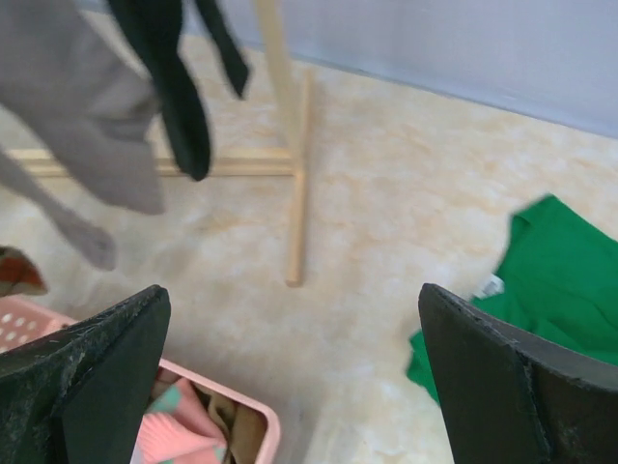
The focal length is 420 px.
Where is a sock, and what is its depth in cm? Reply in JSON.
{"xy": [22, 45], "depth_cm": 21.3}
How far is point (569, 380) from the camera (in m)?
0.069
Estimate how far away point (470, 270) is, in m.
0.422
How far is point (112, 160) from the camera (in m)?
0.294
